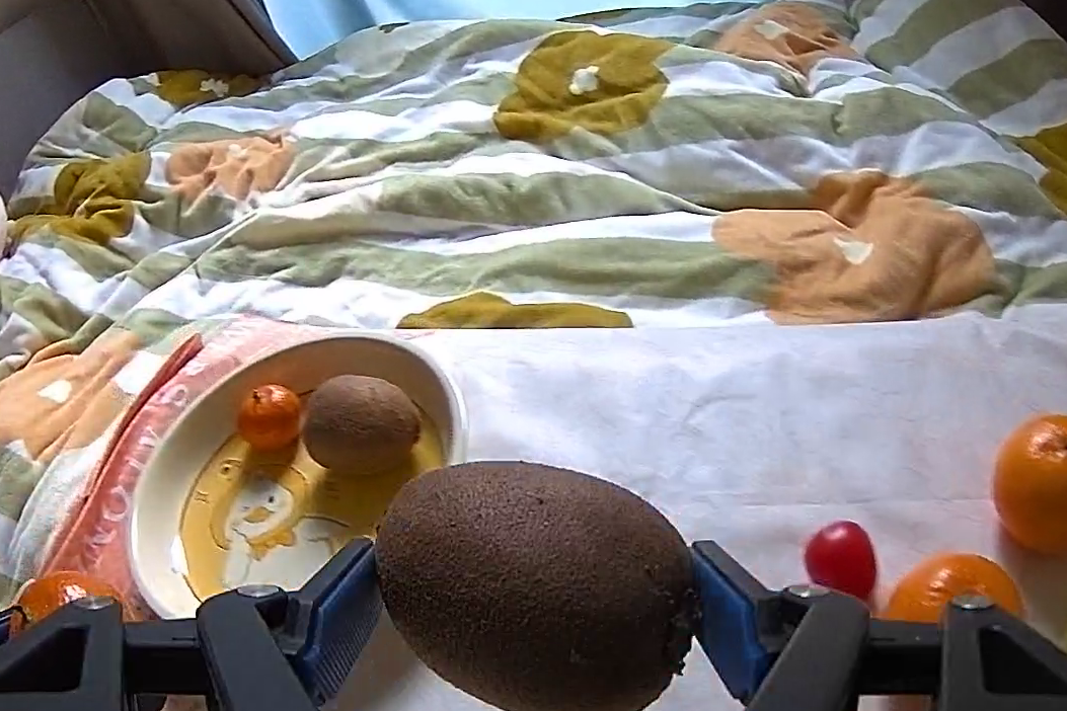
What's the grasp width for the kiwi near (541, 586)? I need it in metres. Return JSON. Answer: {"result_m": 0.056}
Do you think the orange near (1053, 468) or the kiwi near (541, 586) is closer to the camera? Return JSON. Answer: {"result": "kiwi"}
